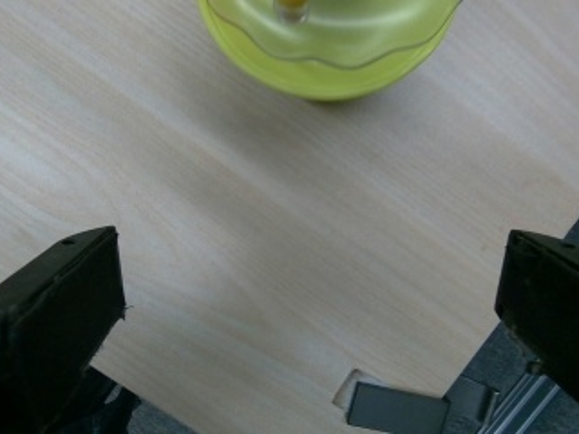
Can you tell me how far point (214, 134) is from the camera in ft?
0.544

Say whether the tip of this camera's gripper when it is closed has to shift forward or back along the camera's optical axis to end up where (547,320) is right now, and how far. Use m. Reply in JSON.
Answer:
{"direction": "back", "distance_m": 0.033}

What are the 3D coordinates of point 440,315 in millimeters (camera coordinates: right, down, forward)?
(68, 45, 181)

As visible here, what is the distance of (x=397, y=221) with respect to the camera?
0.175 meters

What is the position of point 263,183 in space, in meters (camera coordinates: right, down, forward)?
(-0.011, -0.014, 0.169)

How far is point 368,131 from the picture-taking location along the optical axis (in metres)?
0.170

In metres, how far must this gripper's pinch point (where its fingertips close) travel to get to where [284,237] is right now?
0.060

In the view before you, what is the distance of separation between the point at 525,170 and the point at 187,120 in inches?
5.87

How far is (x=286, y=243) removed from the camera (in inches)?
6.81

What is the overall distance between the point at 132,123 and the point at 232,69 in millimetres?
48

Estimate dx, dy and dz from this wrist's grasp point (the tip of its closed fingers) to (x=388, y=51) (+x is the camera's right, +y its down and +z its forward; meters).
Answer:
(0.027, -0.058, 0.011)

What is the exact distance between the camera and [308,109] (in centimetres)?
16.7

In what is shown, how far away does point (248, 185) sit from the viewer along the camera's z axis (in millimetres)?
169

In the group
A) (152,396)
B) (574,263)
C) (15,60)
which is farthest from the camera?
(152,396)

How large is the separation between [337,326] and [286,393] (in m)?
0.039

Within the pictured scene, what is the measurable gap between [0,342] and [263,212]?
12.2 cm

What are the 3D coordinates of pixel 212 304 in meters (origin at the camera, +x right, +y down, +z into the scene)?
(-0.034, 0.039, 0.174)

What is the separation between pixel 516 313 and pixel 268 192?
106 mm

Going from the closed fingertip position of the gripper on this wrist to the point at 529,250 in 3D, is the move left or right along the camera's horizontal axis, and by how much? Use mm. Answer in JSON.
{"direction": "right", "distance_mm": 45}

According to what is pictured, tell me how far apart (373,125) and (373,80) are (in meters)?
0.047

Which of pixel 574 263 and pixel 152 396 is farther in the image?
pixel 152 396

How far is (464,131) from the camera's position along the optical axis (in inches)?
6.81

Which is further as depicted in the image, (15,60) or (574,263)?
(15,60)

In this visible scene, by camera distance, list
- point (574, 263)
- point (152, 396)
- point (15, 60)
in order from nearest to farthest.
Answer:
point (574, 263) < point (15, 60) < point (152, 396)

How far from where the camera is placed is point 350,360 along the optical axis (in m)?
0.181

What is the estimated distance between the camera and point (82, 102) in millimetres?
161
